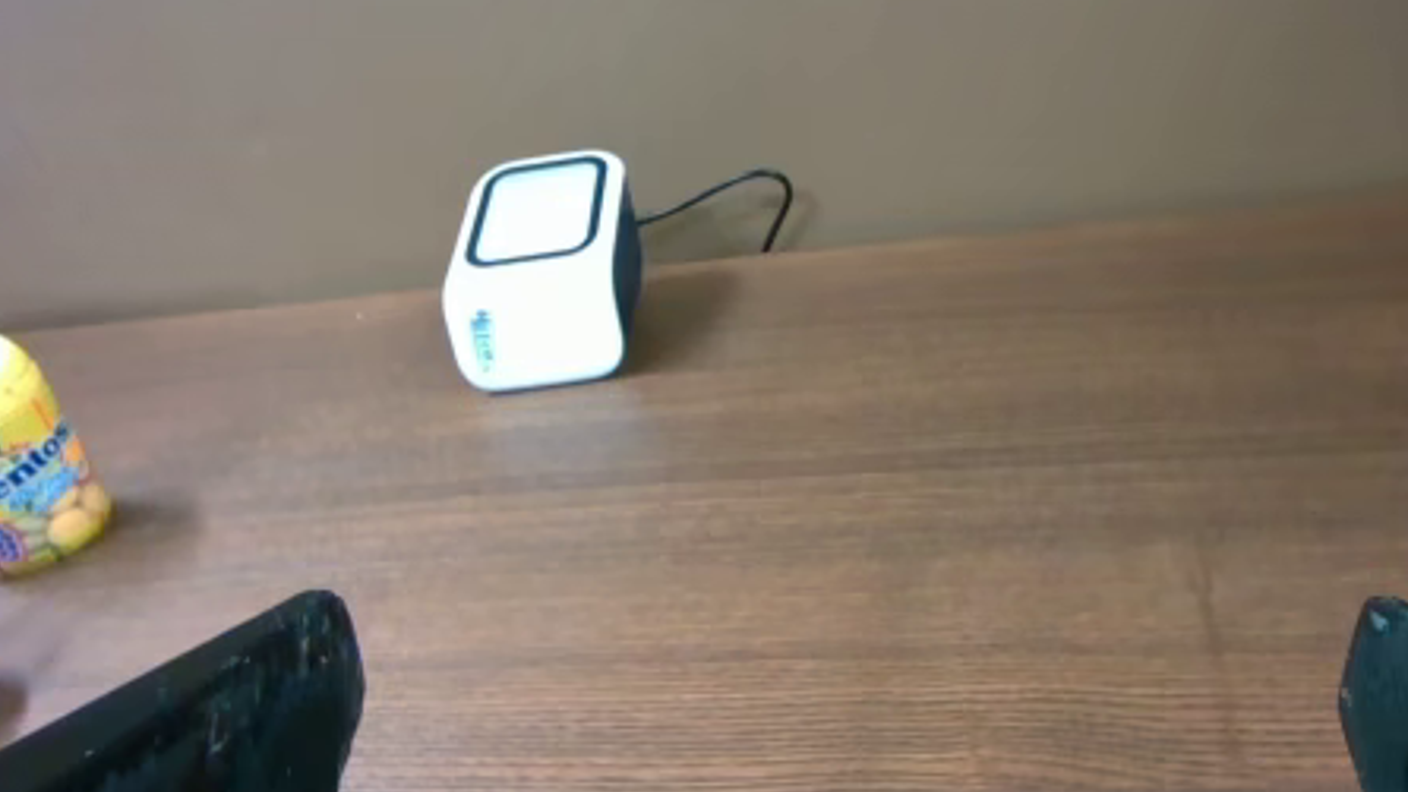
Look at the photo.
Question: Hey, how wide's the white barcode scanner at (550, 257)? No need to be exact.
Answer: That'd be about 0.10m.

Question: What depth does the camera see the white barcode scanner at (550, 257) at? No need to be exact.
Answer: 0.52m from the camera.

